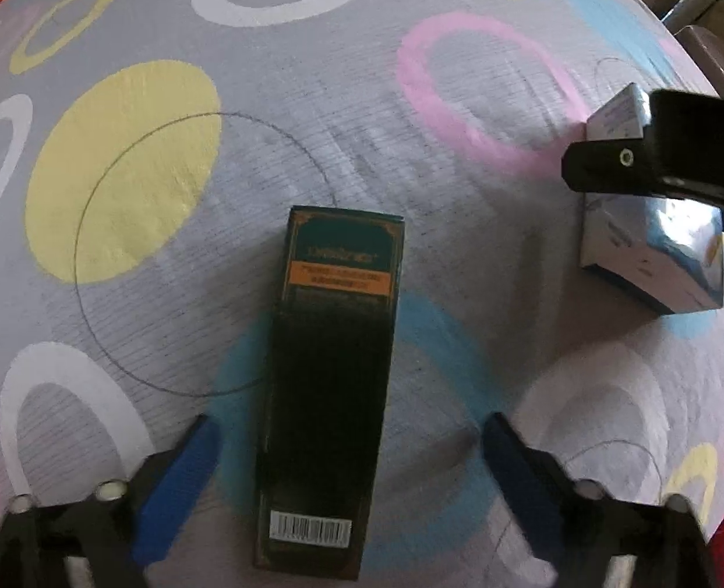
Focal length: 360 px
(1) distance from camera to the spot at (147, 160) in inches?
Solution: Approximately 5 inches.
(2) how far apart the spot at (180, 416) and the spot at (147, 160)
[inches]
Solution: My estimate is 4 inches.
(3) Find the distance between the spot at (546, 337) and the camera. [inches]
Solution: The camera is 5 inches from the spot at (546, 337).
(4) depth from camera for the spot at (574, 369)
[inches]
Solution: That's 5 inches.
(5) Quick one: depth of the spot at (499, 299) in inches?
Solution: Roughly 5 inches from the viewpoint.
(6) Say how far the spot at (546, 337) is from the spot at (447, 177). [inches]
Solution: It comes to 3 inches.
